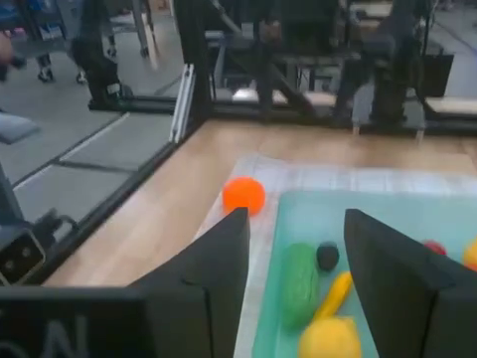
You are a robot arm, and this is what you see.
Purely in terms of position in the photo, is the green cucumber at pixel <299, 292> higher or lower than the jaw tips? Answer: Lower
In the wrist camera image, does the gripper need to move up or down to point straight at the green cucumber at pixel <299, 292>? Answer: Down
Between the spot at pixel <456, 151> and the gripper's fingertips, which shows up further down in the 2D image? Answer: The gripper's fingertips
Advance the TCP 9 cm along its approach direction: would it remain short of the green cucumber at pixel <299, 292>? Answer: Yes
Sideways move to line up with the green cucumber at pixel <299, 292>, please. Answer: Right by 1.8 cm
